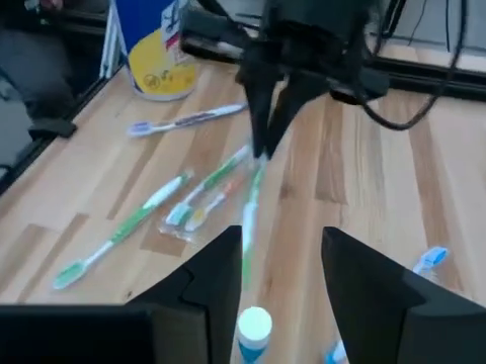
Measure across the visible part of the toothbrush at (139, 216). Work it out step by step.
Physical size: about 19.2 cm
Edges: (53, 288), (192, 173)
Apparent size = sqrt((192 - 53)^2 + (288 - 173)^2) = 180 px
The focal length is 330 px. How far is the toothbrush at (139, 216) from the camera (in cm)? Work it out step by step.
Depth = focal length * physical size / apparent size = 330 * 19.2 / 180 = 35.2 cm
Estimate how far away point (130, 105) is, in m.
0.509
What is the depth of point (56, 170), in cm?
41.2
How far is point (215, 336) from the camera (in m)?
0.066
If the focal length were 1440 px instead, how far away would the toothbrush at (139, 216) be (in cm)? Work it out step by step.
Depth = focal length * physical size / apparent size = 1440 * 19.2 / 180 = 153.6 cm
